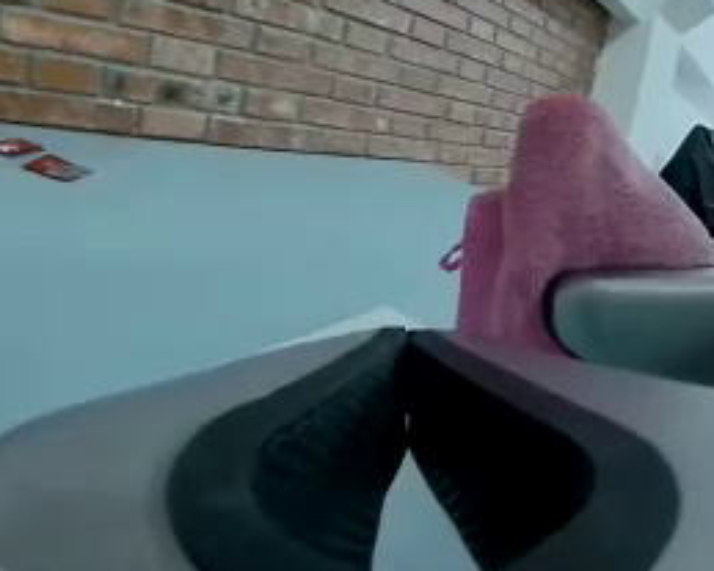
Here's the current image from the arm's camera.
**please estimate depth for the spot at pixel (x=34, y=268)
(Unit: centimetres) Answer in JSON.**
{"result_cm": 28.4}

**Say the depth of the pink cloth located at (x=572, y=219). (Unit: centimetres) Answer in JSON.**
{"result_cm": 11.1}

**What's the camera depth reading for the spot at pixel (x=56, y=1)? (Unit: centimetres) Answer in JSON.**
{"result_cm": 44.2}

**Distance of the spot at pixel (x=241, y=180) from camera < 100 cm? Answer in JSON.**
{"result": true}

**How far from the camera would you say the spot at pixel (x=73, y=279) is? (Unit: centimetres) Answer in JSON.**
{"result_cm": 29.0}

